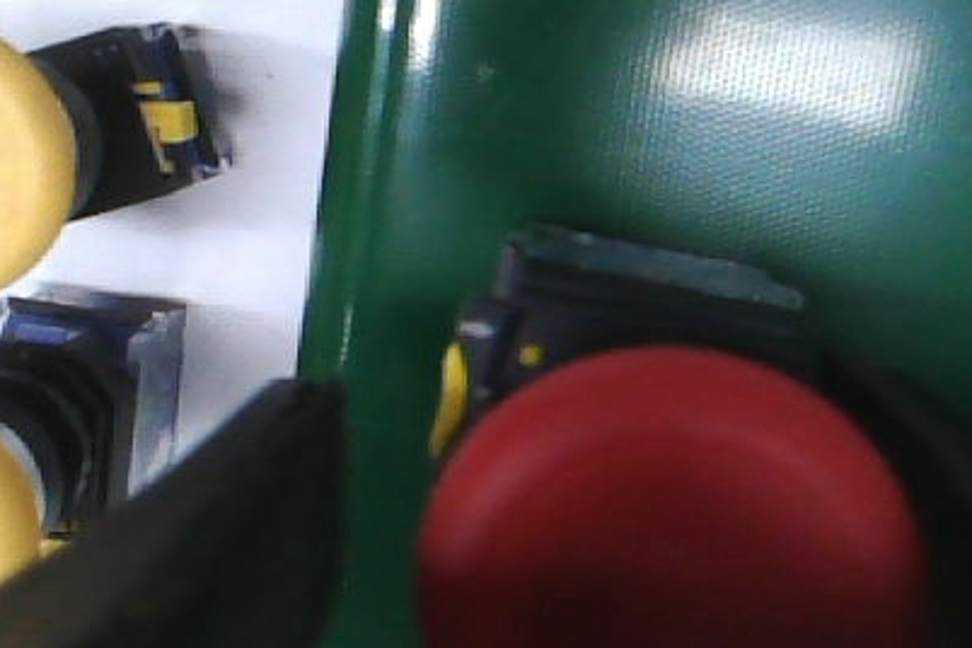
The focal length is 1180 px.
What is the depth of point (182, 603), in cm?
8.4
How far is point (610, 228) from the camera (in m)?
0.16
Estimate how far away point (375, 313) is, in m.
0.16
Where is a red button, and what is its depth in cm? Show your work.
Location: (673, 586)
Endpoints: (421, 579), (924, 579)
Size in the image = 924 - 421 = 503 px
Physical size ≈ 4.2 cm
Distance from the camera = focal length × physical size / size in the image = 1180 × 4.2 / 503 = 9.9 cm
